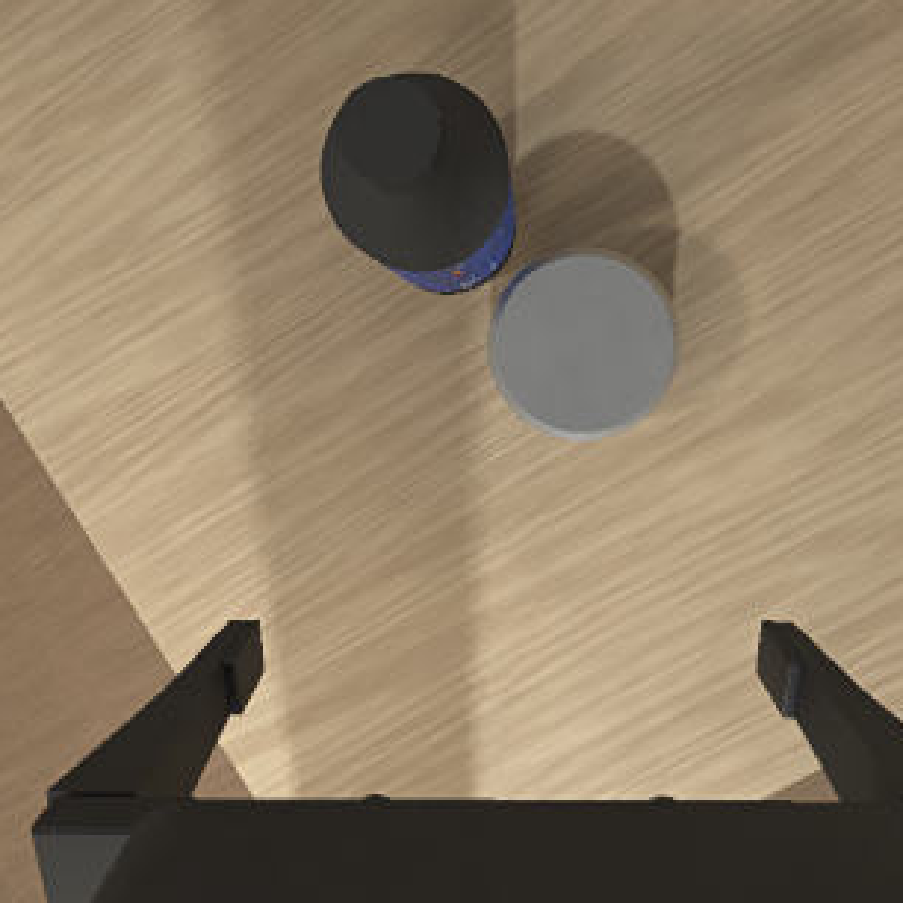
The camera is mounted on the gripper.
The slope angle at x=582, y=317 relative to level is 0°.
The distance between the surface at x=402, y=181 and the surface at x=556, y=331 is 5.0 inches.
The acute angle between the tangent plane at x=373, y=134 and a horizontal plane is 0°.
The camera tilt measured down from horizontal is 81°.
